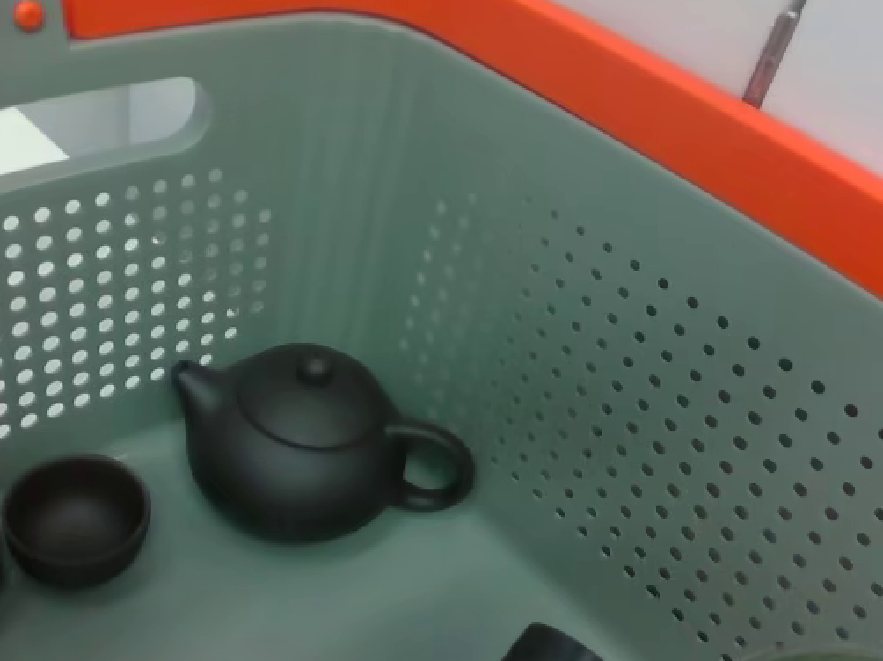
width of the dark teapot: 9 cm
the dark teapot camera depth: 36 cm
